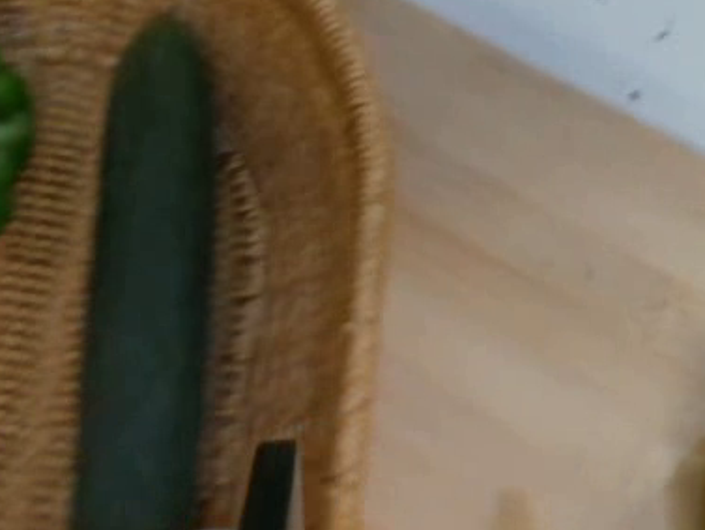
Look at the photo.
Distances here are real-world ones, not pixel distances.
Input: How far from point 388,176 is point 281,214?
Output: Around 2.9 inches.
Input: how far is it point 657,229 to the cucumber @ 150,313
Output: Straight line: 6.9 inches.
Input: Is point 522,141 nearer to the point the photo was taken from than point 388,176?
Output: no
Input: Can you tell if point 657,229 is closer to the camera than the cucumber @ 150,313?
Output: no
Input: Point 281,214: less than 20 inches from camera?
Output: yes
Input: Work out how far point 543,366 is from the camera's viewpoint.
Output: 14.7 inches, roughly.
